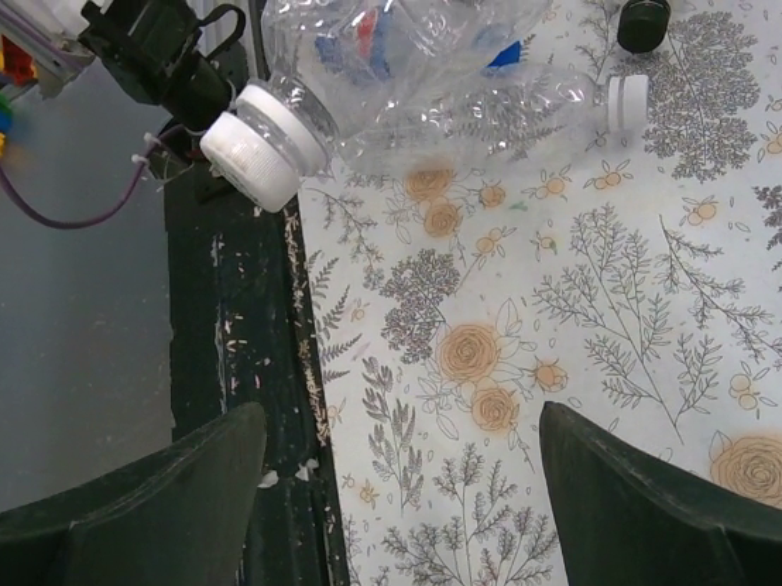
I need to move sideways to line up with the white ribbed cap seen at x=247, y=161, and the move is 4 cm to the left.
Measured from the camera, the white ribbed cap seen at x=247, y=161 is 16 cm away.
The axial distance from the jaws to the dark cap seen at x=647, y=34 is 30 cm.
